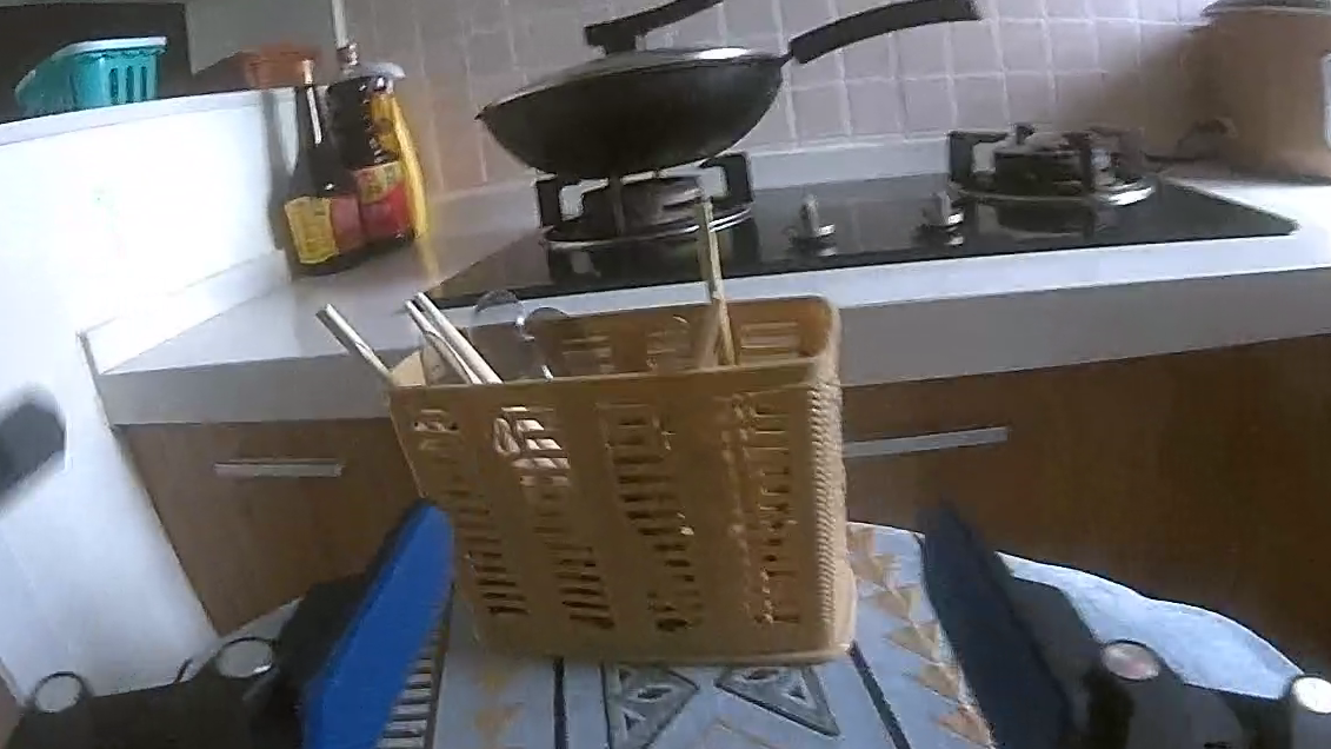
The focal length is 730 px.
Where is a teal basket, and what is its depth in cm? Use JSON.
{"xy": [115, 72], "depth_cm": 63.0}
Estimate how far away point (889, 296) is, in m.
0.41
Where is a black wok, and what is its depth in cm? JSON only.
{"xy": [632, 108], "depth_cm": 58.8}
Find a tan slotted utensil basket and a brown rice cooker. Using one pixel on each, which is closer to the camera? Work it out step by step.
Tan slotted utensil basket: at (651, 502), depth ≈ 27.4 cm
Brown rice cooker: at (1266, 83), depth ≈ 65.7 cm
Depths: 27.4 < 65.7
Closer: tan slotted utensil basket
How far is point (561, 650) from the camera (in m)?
0.32
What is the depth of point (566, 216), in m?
0.77
